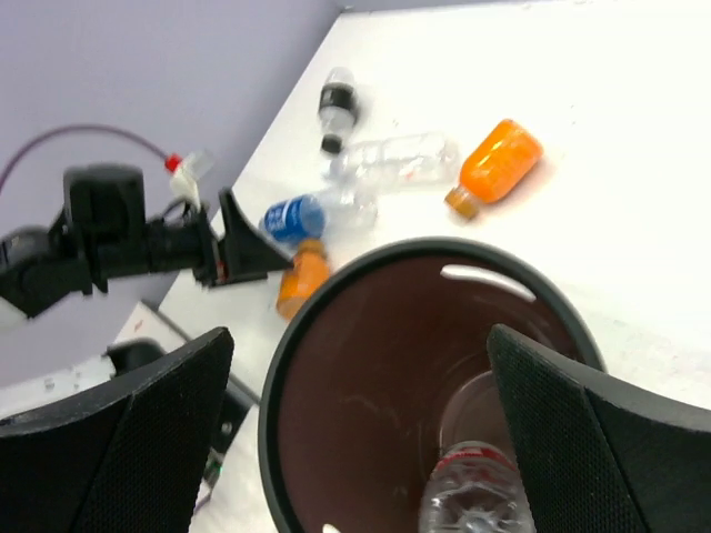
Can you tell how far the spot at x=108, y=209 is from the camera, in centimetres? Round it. 42
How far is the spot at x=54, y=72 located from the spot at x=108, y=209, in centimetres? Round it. 38
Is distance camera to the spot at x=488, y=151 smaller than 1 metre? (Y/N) Y.
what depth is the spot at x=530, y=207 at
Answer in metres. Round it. 0.51
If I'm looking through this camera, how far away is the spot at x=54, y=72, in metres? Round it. 0.64
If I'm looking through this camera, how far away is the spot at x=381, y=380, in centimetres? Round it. 35
